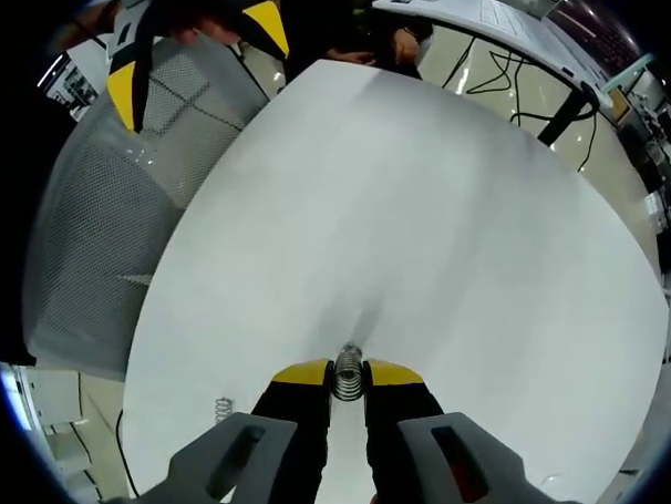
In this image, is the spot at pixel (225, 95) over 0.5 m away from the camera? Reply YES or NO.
NO
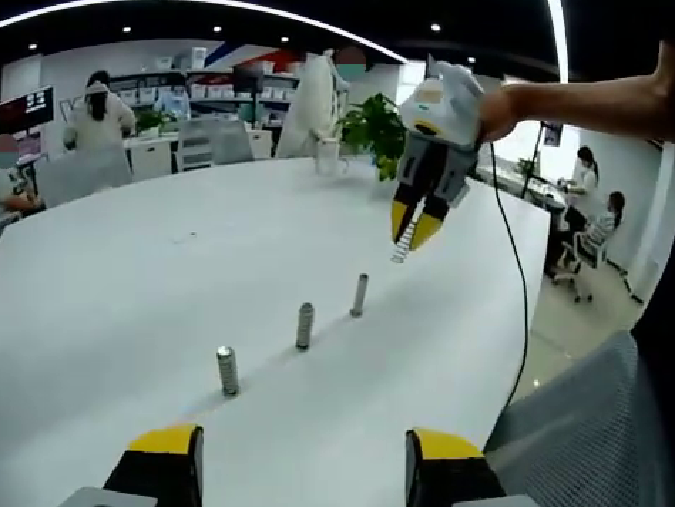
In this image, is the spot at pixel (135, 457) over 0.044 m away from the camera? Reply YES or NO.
YES
